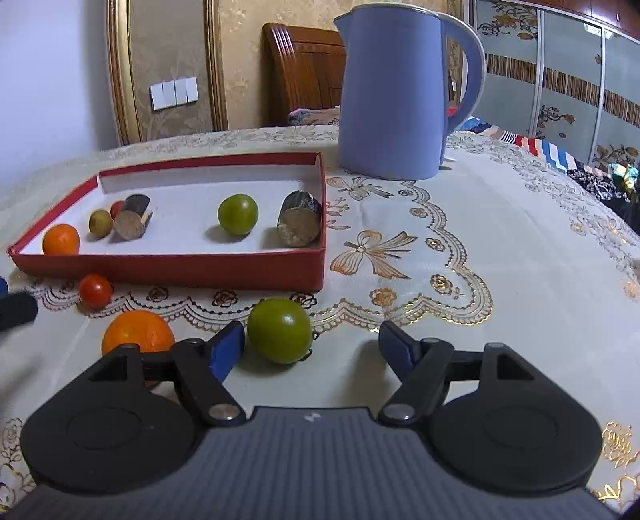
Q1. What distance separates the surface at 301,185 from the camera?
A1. 33.1cm or so.

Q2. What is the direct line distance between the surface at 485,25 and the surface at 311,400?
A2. My estimate is 394.9cm.

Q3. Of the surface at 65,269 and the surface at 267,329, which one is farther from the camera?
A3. Looks like the surface at 65,269.

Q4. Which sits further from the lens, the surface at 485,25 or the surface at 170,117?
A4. The surface at 485,25.

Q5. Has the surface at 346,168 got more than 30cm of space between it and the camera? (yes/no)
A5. yes

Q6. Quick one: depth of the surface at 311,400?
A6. 13.6cm.

